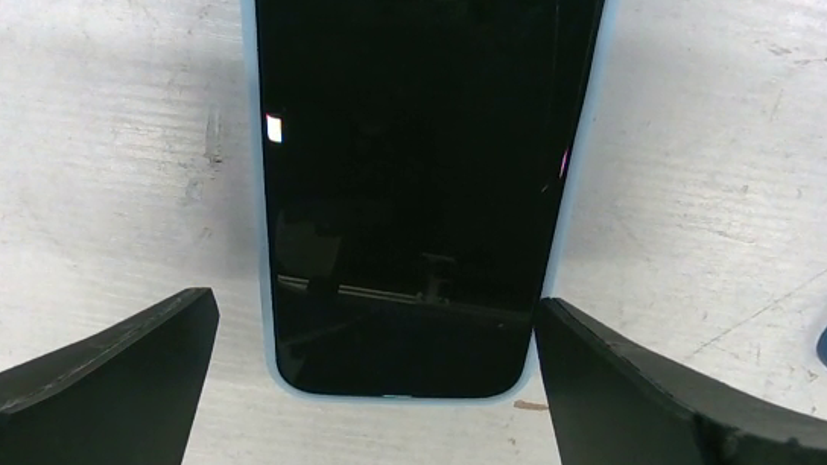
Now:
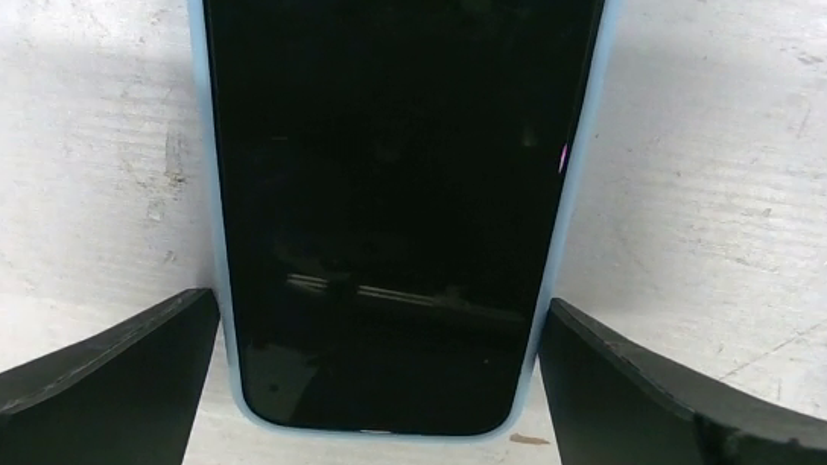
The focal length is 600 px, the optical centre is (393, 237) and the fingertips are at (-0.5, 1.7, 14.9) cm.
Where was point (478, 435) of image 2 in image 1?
[490, 397]
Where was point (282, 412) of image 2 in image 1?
[309, 379]
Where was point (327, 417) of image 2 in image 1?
[351, 382]
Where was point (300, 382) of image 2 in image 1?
[326, 349]
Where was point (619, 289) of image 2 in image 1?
[615, 261]
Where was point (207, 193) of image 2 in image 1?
[247, 173]
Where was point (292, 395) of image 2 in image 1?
[319, 363]
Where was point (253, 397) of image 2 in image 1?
[283, 365]
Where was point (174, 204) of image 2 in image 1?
[211, 183]
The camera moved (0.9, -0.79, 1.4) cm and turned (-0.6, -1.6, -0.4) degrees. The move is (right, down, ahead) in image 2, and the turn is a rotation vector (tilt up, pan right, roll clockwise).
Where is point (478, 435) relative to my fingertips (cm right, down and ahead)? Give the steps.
Match in image 1: (490, 397)
Lens distortion: small
Corrected for the turn = (490, 397) rotated by (0.6, 1.6, 0.4) degrees = (506, 392)
Parallax in y = 392 - 435 = -43 px
Pixels from centre = 392 - 237 = 155 px
Depth = (focal length * move down - pixels from centre * move ahead) / parallax = (600 * (-0.79) - 155 * 1.4) / (-43) = (-474 - 217) / (-43) = -691 / (-43) = 16.1 cm
Right of the camera = (x - centre x) * depth / focal length = (478 - 393) * 16.1 / 600 = 2.3 cm
Down from the camera = (y - centre y) * depth / focal length = (435 - 237) * 16.1 / 600 = 5.3 cm
From the fingertips = (right, down, depth) - fingertips = (2.3, 5.3, 16.1) - (-0.5, 1.7, 14.9) = (2.8, 3.6, 1.2) cm
Would the fingertips close on that exact spot? no
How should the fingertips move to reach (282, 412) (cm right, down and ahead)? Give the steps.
Match in image 1: (309, 379)
Lens distortion: small
Corrected for the turn = (309, 379) rotated by (0.6, 1.6, 0.4) degrees = (325, 371)
Parallax in x = 325 - 282 = 43 px
Pixels from centre = 325 - 393 = -68 px
Depth = (focal length * move right - pixels from centre * move ahead) / parallax = (600 * 0.9 - (-68) * 1.4) / 43 = (540 - (-95.2)) / 43 = 635.2 / 43 = 14.8 cm
Right of the camera = (x - centre x) * depth / focal length = (282 - 393) * 14.8 / 600 = -2.7 cm
Down from the camera = (y - centre y) * depth / focal length = (412 - 237) * 14.8 / 600 = 4.3 cm
From the fingertips = (right, down, depth) - fingertips = (-2.7, 4.3, 14.8) - (-0.5, 1.7, 14.9) = (-2.2, 2.6, -0.1) cm
Would the fingertips close on that exact spot? maybe
